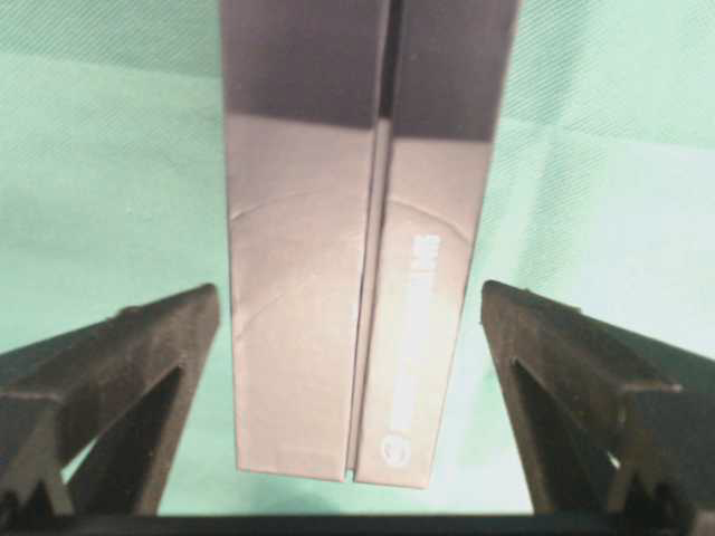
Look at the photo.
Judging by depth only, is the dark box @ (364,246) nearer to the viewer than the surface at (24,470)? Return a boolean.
false
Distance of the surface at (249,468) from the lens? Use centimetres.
Looks like 20.0 cm.
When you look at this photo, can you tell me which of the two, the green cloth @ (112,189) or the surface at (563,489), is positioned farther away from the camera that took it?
the green cloth @ (112,189)
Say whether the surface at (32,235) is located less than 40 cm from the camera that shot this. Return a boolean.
true
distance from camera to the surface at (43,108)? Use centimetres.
That's 23.3 cm.
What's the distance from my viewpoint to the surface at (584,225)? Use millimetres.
The depth is 250 mm.
